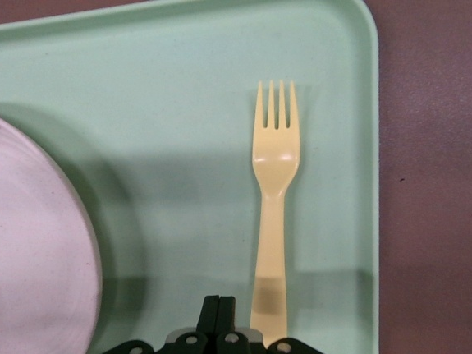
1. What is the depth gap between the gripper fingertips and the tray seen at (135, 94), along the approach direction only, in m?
0.031
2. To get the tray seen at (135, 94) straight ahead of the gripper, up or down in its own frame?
up
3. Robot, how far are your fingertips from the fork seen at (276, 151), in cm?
8.9
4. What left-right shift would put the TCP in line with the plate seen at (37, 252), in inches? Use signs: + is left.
4.8
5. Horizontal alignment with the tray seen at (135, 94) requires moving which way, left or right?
left
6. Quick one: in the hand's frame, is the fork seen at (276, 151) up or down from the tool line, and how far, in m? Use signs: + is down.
-0.083
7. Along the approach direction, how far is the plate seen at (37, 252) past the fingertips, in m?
0.044
